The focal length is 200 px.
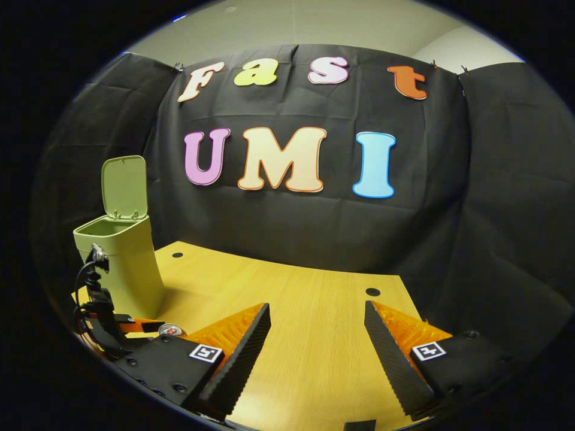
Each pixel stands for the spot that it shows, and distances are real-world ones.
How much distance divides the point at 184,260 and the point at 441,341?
35.22 inches

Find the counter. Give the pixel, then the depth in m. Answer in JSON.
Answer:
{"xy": [306, 335], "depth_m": 0.381}

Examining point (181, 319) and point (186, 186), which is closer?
point (181, 319)

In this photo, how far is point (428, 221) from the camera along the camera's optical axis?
0.628m

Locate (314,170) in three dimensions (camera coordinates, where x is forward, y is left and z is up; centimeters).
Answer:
(71.5, -9.8, 19.4)

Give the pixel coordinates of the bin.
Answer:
(123, 263)

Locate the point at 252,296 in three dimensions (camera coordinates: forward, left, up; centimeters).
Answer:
(54.4, 11.3, -27.3)

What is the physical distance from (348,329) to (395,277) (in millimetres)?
382

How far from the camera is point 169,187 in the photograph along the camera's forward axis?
92.3 centimetres

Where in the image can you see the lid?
[124,185]

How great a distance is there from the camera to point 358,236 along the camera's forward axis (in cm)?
70.2

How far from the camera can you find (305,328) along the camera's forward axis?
1.340 feet

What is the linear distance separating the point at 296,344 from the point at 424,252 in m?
0.644

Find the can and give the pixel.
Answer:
[169,330]

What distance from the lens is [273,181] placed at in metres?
0.766

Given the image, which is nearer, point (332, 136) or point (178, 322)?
point (178, 322)

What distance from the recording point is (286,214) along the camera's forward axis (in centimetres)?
76.8

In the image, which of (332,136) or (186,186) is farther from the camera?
(186,186)

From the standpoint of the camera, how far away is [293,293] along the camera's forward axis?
57.4cm

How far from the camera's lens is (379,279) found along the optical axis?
2.102ft
